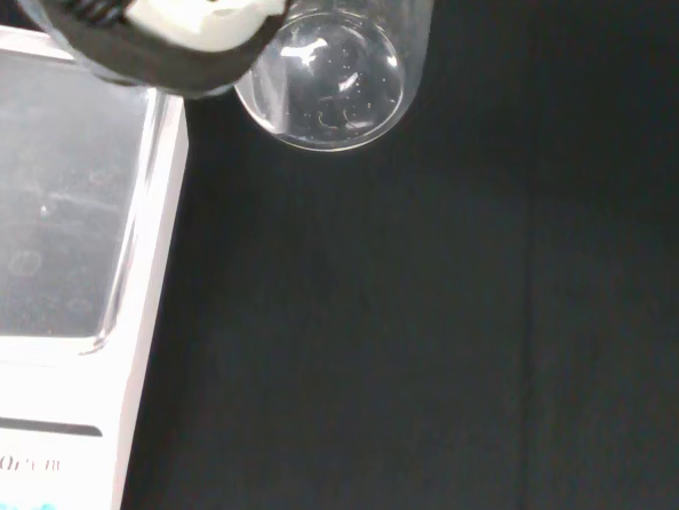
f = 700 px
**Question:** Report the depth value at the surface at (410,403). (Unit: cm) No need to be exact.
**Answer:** Roughly 38 cm.

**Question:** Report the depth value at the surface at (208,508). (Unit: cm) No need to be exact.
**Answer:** Roughly 34 cm.

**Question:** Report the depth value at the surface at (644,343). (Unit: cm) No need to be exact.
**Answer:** Roughly 41 cm.

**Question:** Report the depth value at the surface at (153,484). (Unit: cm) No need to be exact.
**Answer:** Roughly 34 cm.

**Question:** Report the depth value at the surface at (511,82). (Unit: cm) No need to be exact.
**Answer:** Roughly 46 cm.

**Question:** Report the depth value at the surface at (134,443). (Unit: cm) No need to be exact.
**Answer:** Roughly 35 cm.

